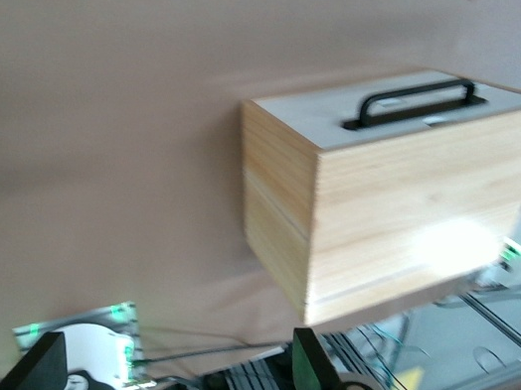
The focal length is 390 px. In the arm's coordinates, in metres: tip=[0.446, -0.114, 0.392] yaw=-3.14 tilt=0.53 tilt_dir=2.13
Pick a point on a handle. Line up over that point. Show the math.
Handle: at (367, 120)
Going straight down, the gripper lands at: (105, 93)
Gap right in the picture ≈ 0.277 m
Gap up in the picture ≈ -0.016 m
Picture right, in the arm's axes = (cos(yaw), sin(yaw)) = (cos(-3.14), sin(-3.14)) = (-1.000, -0.002)
Picture up, in the arm's axes = (-sin(yaw), cos(yaw)) = (0.002, -1.000)
Move = gap right * picture right + gap up * picture up = 0.277 * (-1.000, -0.002) + (-0.016) * (0.002, -1.000) = (-0.277, 0.015) m
New position = tip + move = (0.446, -0.114) + (-0.277, 0.015) = (0.169, -0.099) m
Length of the move = sqrt((-0.277)^2 + 0.015^2) = 0.277 m
Lined up before moving (within 0.02 m)? 0.277 >= 0.02, so no
